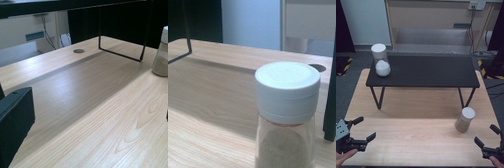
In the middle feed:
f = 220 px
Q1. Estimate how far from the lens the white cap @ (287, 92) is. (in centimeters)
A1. 22.6 cm

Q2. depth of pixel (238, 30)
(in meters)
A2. 2.229 m

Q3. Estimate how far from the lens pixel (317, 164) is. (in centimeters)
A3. 34.4 cm

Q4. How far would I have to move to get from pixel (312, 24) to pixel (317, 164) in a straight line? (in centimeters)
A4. 163.9 cm

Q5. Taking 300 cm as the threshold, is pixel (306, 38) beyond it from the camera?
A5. no

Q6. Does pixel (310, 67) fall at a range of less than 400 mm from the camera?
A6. yes

